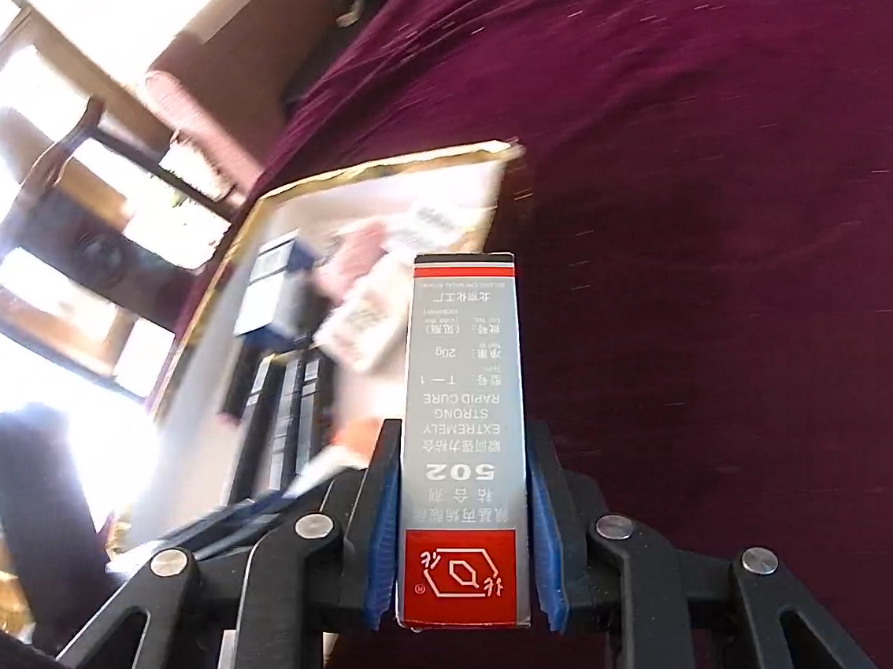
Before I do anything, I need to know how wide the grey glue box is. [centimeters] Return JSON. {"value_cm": 2.7}
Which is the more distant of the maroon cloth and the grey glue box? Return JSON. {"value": "maroon cloth"}
